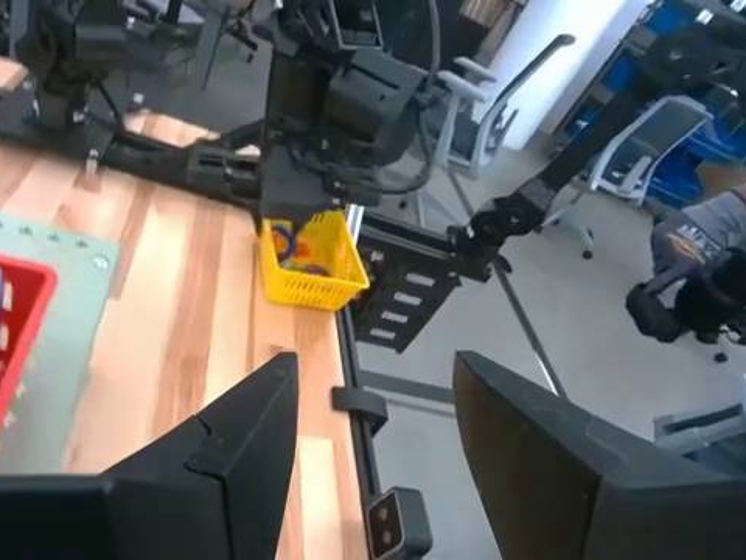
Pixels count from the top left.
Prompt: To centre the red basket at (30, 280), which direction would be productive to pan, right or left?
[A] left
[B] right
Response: [A] left

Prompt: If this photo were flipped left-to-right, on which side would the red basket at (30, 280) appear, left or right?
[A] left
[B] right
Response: [B] right

